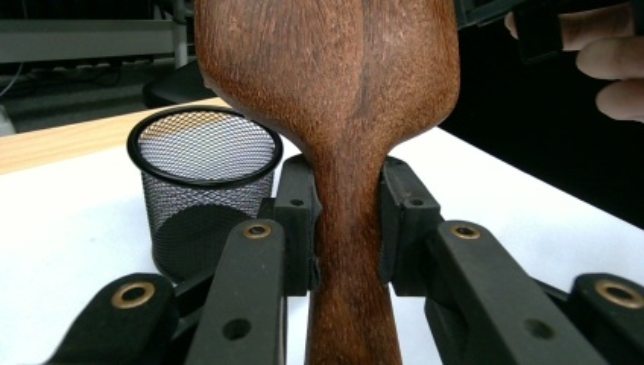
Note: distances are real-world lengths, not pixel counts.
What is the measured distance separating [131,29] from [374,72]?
174.9cm

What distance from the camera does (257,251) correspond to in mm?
64

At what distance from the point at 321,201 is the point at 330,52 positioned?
0.120ft

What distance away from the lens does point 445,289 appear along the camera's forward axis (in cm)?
6.3

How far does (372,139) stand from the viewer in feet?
0.263

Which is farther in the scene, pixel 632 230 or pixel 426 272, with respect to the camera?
pixel 632 230

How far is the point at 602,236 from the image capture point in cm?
38.2

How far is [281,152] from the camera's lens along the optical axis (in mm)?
203

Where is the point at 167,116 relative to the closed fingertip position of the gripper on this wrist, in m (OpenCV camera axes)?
(-0.111, -0.046, 0.104)

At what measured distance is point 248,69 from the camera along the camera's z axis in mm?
81

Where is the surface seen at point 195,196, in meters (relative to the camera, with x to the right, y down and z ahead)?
(-0.069, 0.008, 0.178)

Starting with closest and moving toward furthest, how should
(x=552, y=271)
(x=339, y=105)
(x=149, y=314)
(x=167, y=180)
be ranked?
1. (x=149, y=314)
2. (x=339, y=105)
3. (x=167, y=180)
4. (x=552, y=271)

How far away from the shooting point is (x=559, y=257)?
0.335 m

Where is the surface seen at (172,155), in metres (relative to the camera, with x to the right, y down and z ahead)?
(-0.106, -0.019, 0.233)

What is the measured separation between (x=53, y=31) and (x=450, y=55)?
1.699 m

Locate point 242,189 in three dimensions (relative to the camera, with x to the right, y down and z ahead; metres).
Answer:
(-0.045, 0.004, 0.184)

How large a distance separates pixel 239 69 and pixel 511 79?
89.9 cm

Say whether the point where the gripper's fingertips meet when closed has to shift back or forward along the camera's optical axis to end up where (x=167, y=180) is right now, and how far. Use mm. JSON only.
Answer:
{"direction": "forward", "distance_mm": 58}

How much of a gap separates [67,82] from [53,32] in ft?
1.433

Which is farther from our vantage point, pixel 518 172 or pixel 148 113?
pixel 518 172

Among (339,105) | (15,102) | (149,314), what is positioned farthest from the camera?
(15,102)

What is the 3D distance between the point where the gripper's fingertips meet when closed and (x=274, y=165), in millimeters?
90

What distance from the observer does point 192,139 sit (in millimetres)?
237

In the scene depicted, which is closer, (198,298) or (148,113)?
(198,298)

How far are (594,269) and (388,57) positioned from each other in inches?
14.90

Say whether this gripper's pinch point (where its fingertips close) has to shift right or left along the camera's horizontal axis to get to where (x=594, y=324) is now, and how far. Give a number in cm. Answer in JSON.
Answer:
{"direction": "right", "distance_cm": 3.6}

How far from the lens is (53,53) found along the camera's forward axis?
131.6 centimetres
